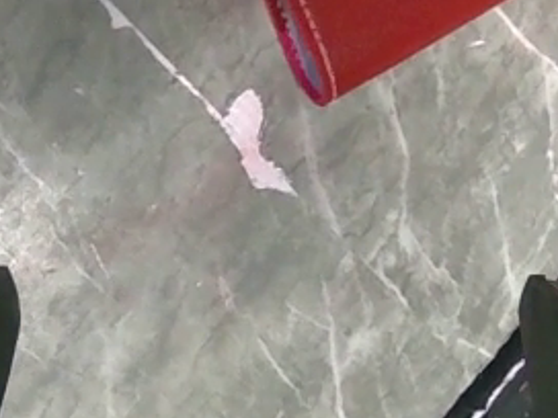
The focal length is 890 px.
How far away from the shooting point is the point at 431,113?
256 mm

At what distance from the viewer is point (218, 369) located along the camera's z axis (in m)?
0.249

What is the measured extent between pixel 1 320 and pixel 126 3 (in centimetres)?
9.1

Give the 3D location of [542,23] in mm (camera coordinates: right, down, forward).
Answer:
(80, -56, 265)

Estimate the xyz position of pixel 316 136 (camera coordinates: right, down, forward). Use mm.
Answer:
(10, -20, 241)

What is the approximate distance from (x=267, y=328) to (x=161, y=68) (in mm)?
82

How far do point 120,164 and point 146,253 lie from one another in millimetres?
25

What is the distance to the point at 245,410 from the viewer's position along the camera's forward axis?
258 millimetres

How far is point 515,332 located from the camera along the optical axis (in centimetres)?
30.1

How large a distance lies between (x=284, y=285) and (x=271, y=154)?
0.128ft

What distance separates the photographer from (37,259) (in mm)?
216

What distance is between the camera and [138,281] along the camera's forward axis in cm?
23.0

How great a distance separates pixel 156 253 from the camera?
23.0 cm

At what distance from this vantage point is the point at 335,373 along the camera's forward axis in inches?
10.57

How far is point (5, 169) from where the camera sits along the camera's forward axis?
0.674 feet

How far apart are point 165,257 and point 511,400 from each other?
14.4 cm

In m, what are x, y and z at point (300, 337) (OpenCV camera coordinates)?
(0.006, 0.037, 0.258)

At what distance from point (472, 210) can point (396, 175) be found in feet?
0.108

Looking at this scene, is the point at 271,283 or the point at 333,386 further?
the point at 333,386
